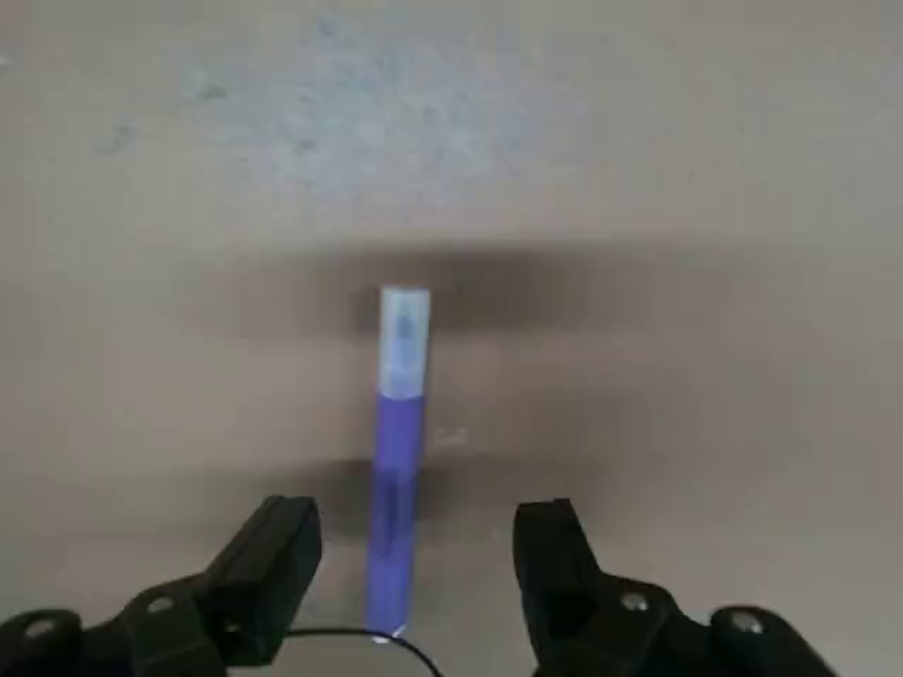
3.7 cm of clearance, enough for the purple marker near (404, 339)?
yep
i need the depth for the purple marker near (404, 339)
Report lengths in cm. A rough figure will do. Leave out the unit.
18
